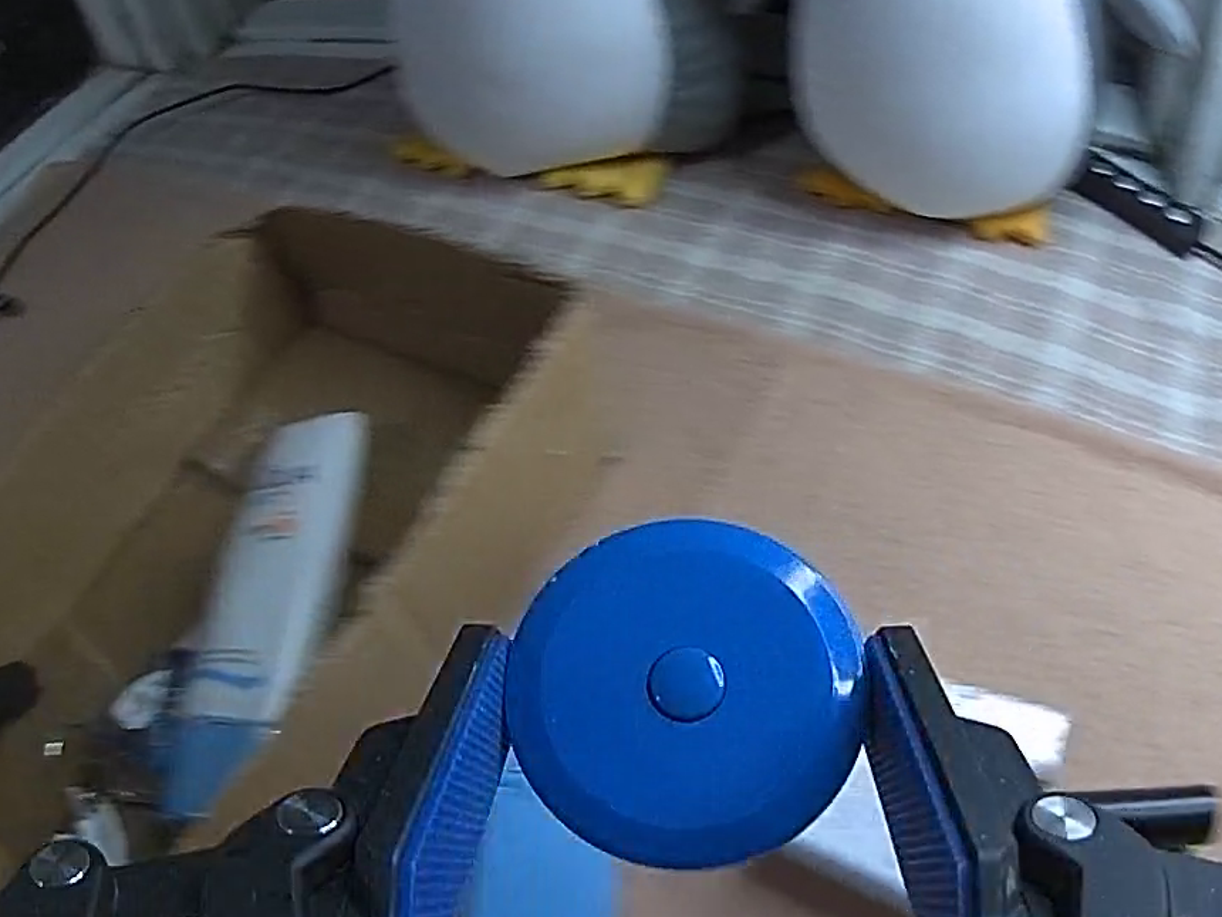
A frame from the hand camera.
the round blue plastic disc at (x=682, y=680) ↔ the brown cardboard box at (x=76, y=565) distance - 11.0 inches.
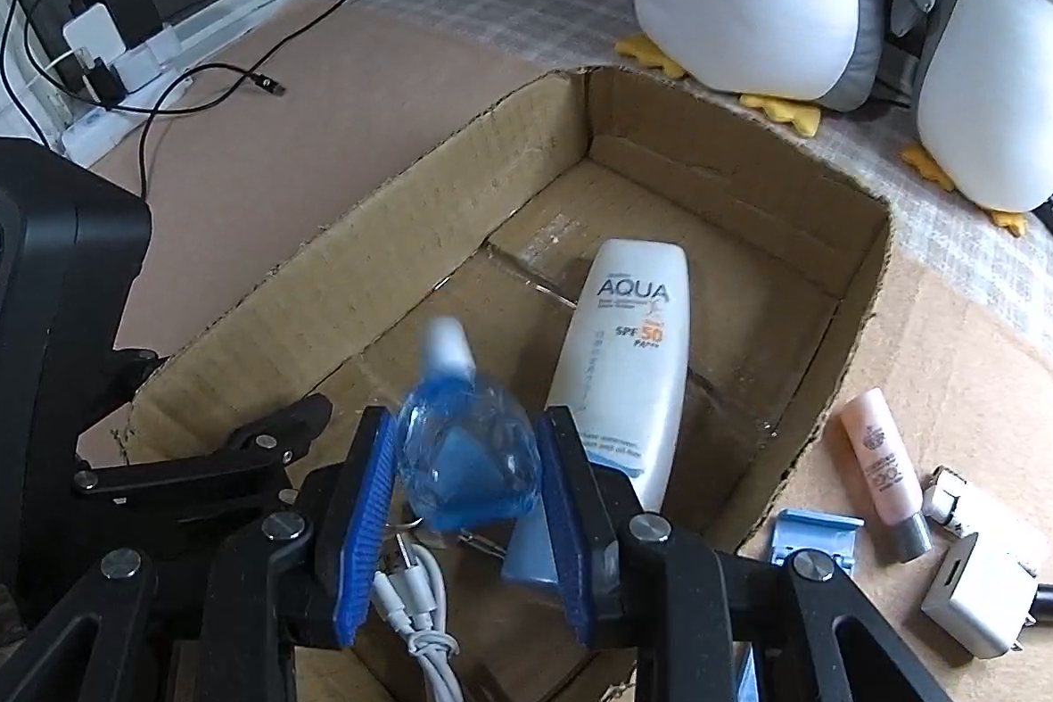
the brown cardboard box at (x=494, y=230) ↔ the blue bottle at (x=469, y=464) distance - 6.6 inches.
